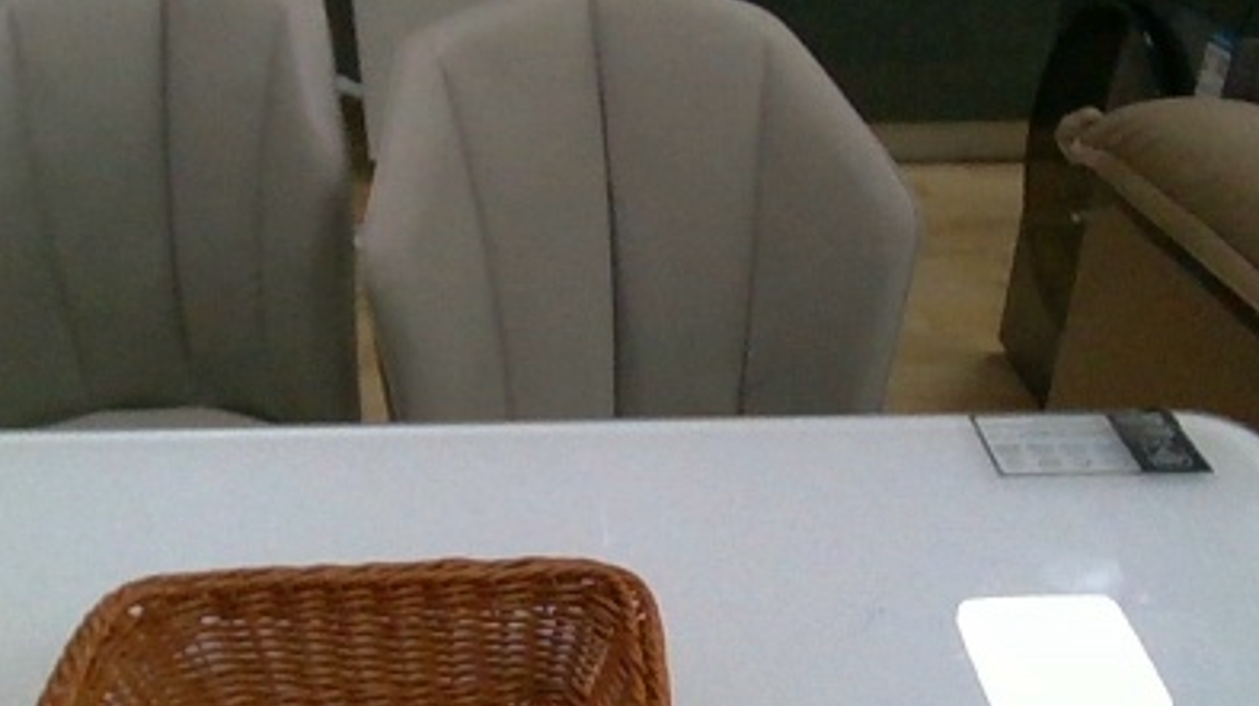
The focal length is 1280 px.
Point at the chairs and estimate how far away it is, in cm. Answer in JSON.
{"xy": [640, 206], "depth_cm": 106.8}
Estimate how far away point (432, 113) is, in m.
1.013
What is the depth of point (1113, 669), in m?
0.645
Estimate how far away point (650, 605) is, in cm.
53.6
